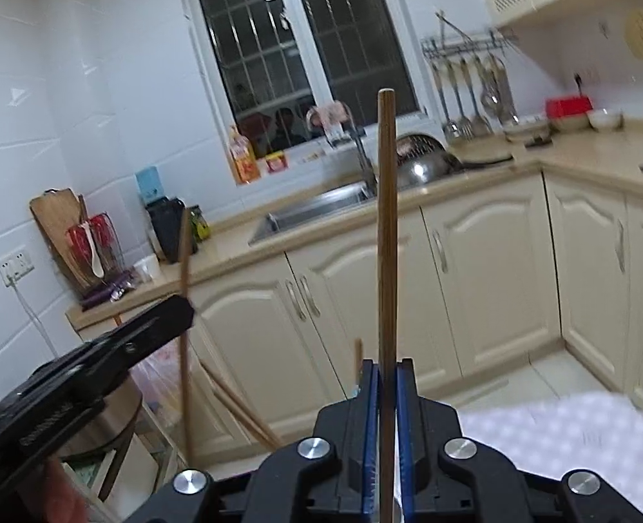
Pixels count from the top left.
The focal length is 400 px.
[INFO] pixel (x=631, y=33) distance to camera: 0.94 m
[INFO] pixel (x=109, y=48) vs pixel (x=484, y=278) nearer: pixel (x=484, y=278)
[INFO] relative depth pixel (x=133, y=40) wrt pixel (x=508, y=272): 0.22 m
[INFO] pixel (x=325, y=338) depth from viewpoint: 1.30 m
